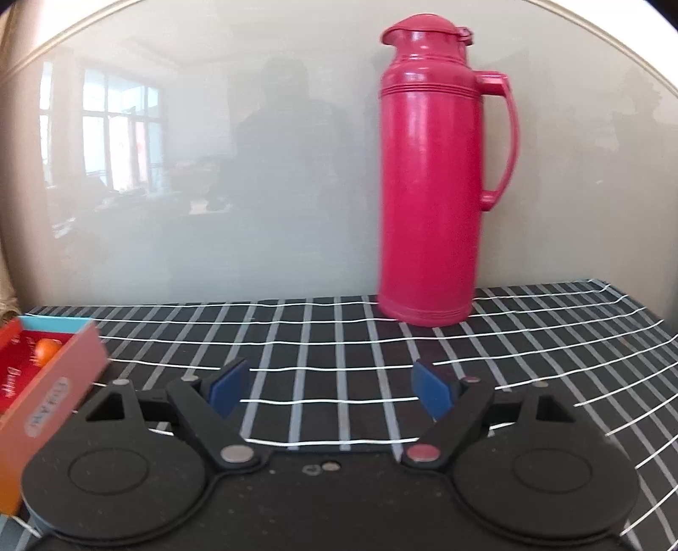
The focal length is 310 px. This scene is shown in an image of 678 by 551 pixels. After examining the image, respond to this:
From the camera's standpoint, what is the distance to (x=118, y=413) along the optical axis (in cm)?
7.2

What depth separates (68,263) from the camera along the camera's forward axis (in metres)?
0.452

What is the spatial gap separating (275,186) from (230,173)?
0.228 feet

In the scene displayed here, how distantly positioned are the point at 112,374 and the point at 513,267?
23.87 inches

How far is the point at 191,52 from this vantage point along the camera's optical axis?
337 mm

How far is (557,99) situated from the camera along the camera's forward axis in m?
0.366

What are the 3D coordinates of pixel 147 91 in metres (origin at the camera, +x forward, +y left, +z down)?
(0.355, 0.287, -0.307)

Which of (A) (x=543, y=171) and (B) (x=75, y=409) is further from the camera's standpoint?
(A) (x=543, y=171)

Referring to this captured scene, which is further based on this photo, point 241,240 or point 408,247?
point 241,240

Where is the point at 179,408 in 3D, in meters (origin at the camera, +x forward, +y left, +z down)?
(0.070, 0.039, 0.031)

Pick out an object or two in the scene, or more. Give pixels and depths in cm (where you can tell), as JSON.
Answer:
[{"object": "black-and-white checked cloth", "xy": [339, 339], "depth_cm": 35.4}, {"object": "tall pink thermos", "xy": [428, 178], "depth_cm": 32.2}, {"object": "box", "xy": [59, 382]}]

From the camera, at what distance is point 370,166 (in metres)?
0.420

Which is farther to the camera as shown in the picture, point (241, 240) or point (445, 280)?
point (241, 240)

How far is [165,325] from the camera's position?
38.5 centimetres

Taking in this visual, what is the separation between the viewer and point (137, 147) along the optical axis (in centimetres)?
38.9

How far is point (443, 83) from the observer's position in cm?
27.1

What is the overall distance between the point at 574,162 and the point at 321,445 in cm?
59.5

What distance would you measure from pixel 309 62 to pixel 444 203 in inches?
10.78
